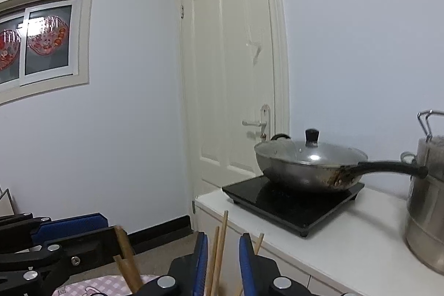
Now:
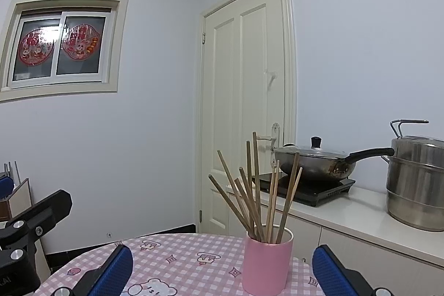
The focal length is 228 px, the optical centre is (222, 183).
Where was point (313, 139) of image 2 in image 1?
[308, 132]
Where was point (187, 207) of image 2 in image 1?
[179, 198]
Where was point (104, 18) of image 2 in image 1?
[70, 7]
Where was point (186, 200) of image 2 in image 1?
[177, 190]
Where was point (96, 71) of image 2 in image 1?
[66, 64]
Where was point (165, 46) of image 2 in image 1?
[139, 25]
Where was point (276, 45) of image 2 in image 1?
[260, 11]
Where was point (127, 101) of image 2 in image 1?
[101, 92]
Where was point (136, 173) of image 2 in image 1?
[119, 167]
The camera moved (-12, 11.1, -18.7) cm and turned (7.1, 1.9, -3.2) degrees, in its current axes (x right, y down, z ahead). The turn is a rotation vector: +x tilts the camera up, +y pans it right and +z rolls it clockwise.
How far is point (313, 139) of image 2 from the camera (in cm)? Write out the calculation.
In image 1: (308, 132)
Lens distortion: too large to triangulate
Estimated depth ≈ 78.6 cm
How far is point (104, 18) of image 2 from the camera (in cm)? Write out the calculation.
In image 1: (70, 7)
Lens distortion: too large to triangulate
Estimated depth ≈ 128.3 cm
